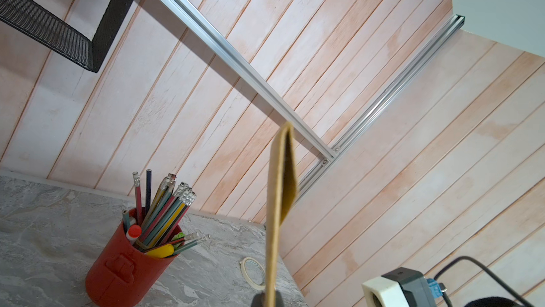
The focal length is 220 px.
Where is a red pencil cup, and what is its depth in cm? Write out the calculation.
Position in the image: (123, 274)
Edge pixels: (99, 255), (149, 288)
Span in pixels = √((149 - 99)² + (288 - 255)²) = 60 px
Actual span ≈ 8.2 cm
Distance from the camera = focal length × actual span / span in pixels = 220 × 8.2 / 60 = 30.1 cm
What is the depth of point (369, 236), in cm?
72.9
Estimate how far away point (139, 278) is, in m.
0.311
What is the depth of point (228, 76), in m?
0.500
